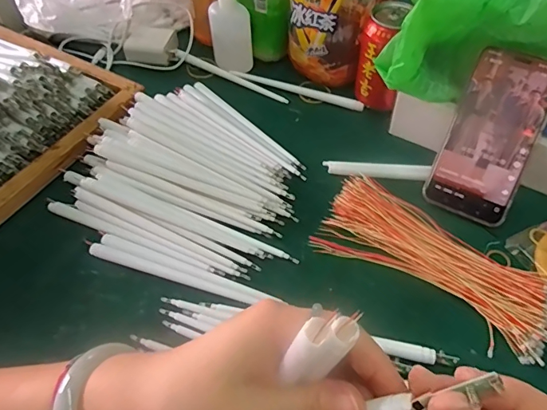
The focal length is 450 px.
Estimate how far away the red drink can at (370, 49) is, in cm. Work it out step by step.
Endpoints: (389, 0), (370, 108)
Physical size ≈ 12.7 cm
Size in the image = √((389 - 370)² + (108 - 0)²) = 110 px
Depth = focal length × physical size / size in the image = 450 × 12.7 / 110 = 52.0 cm
